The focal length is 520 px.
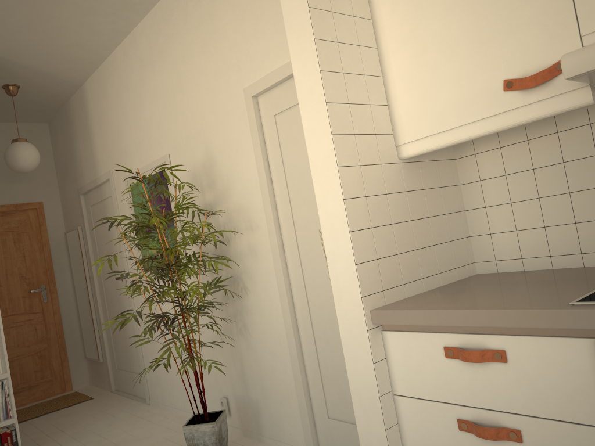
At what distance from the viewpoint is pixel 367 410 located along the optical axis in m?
1.52

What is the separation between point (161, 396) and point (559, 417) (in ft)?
11.8

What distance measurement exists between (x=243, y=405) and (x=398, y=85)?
2.34 m

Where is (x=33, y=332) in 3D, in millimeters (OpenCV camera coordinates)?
(-2724, 1169, 5315)

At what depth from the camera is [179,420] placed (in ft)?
12.5

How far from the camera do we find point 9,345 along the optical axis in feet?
16.9

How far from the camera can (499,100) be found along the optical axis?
4.58 ft

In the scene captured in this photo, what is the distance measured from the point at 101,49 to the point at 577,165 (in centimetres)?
362

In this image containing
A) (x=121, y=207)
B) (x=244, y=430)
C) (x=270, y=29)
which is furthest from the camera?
(x=121, y=207)

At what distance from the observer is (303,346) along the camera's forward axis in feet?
9.02

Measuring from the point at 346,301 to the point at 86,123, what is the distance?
3999 mm

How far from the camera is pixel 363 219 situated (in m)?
1.54

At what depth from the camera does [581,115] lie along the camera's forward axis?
1553mm

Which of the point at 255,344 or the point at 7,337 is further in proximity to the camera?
the point at 7,337

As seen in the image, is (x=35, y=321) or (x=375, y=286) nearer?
(x=375, y=286)

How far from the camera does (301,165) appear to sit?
2605 millimetres

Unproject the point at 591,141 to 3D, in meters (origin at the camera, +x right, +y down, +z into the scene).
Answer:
(0.88, -0.23, 1.54)

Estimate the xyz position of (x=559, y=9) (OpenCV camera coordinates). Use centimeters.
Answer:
(64, -51, 125)

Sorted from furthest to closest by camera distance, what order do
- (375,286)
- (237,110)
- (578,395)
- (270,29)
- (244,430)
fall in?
(244,430), (237,110), (270,29), (375,286), (578,395)

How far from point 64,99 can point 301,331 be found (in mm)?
3688

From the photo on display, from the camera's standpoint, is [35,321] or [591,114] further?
[35,321]

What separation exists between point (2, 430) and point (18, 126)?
3.31m

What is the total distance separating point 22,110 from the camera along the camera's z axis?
202 inches
